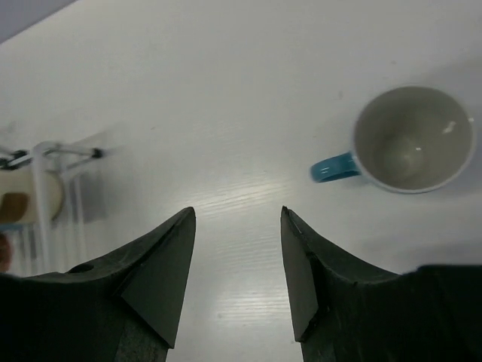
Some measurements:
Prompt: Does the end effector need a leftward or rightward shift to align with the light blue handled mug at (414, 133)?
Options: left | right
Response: right

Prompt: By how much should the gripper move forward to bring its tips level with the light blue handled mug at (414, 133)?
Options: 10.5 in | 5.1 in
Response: 5.1 in

